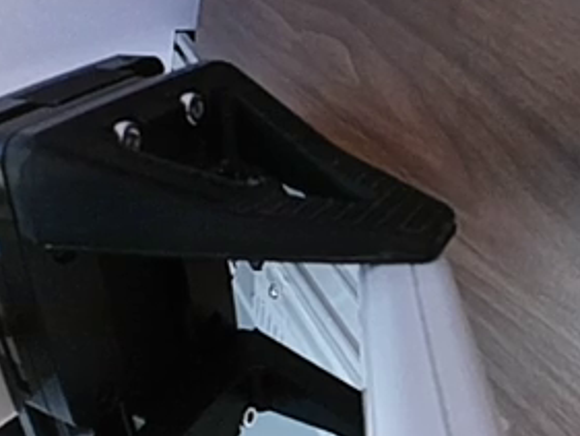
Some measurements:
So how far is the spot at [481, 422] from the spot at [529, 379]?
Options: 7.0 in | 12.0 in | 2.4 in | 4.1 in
7.0 in
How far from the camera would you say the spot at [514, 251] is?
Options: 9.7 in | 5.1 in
9.7 in
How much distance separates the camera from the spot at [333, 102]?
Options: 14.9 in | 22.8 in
14.9 in
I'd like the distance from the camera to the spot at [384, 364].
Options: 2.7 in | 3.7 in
3.7 in
